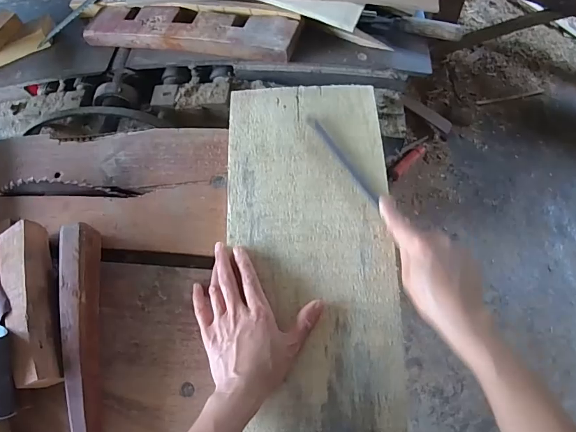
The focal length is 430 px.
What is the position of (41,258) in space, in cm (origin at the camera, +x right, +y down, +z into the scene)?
(-31.3, 4.4, 48.1)

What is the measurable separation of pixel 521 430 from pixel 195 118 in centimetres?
65.8

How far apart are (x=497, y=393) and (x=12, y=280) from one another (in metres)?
0.544

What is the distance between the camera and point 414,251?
413 millimetres

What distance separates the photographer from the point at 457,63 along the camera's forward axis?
1.550m

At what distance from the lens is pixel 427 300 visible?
392 mm

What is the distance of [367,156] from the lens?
51.5cm

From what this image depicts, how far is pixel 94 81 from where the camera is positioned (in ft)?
2.359

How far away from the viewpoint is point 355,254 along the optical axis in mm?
471

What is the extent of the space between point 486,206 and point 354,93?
1045 millimetres

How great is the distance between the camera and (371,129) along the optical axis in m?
0.530

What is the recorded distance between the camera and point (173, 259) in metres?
0.526

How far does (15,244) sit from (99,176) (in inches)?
5.88

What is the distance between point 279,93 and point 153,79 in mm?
311

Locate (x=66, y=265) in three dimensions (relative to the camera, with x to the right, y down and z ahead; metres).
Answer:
(-0.259, 0.050, 0.453)

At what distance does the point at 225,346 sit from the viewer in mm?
417

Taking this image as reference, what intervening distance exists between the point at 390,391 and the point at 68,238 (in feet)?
1.336

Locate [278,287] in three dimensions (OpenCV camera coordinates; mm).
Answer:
(-11, 77, 461)
